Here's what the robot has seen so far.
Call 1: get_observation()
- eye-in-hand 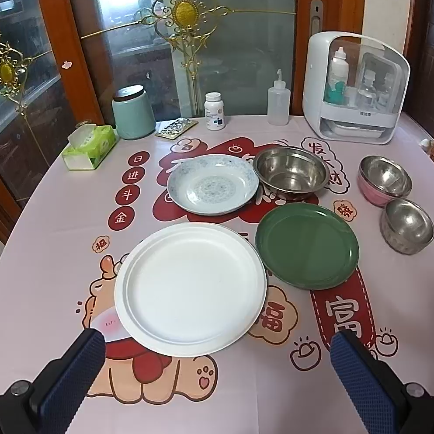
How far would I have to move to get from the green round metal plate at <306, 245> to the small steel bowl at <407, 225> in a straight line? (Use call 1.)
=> 21.1 cm
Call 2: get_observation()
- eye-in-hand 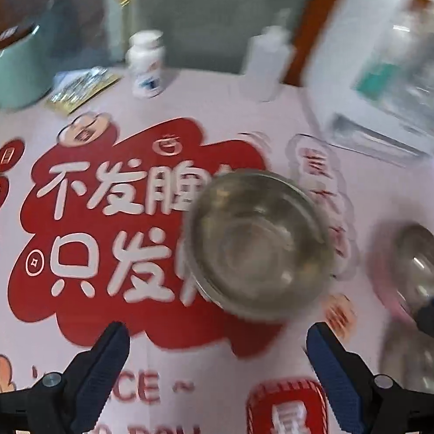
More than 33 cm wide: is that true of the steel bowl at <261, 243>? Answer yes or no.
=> No
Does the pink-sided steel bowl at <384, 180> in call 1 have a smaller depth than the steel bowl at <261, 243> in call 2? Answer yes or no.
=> No
